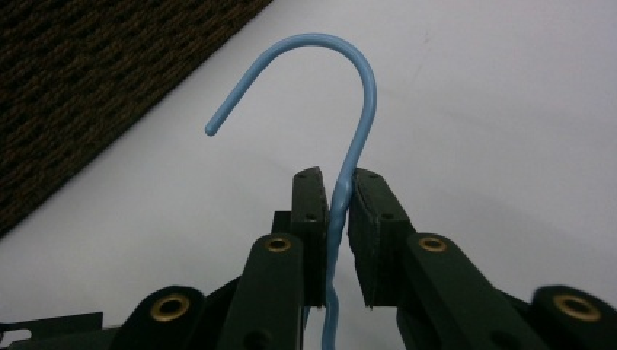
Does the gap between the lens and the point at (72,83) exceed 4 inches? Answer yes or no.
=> yes
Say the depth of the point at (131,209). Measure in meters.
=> around 0.214 meters
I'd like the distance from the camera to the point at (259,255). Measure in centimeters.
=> around 6.7 centimeters
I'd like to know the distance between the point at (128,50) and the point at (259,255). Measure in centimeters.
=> around 23.6 centimeters
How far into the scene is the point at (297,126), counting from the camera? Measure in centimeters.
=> around 21.7 centimeters
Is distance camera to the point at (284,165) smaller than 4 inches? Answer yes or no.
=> no
